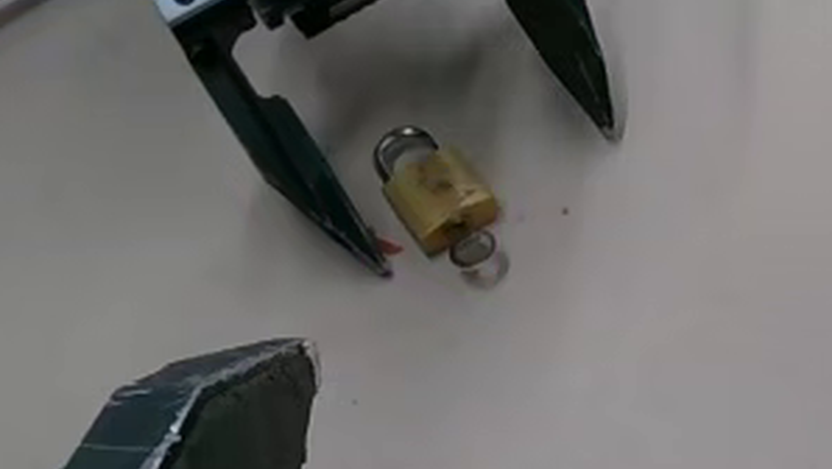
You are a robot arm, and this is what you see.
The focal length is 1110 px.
How wide must the gripper open to fit around the brass padlock?
Approximately 21 mm
How far is the brass padlock from me, looking through this camera?
Approximately 273 mm
